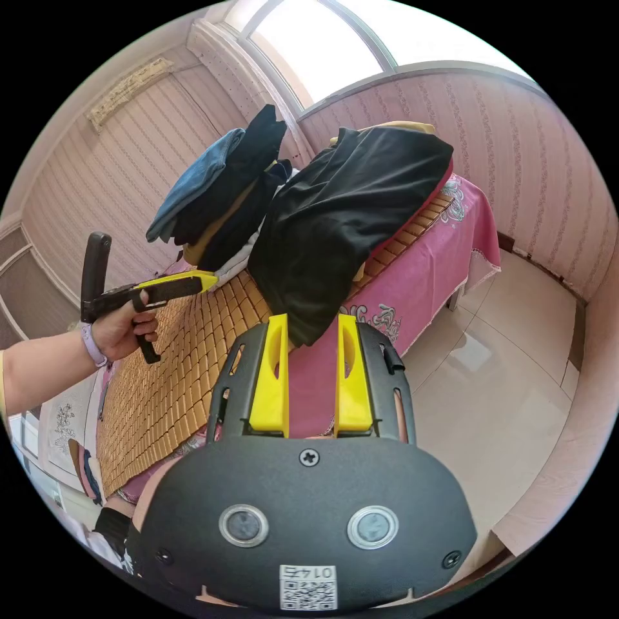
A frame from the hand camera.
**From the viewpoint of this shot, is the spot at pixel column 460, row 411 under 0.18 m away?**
no

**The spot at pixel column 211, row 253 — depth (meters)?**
0.322

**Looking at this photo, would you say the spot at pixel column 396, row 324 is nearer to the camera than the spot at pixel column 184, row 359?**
yes

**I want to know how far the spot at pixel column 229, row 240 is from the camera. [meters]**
0.322

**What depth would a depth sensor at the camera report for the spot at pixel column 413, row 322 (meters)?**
0.282

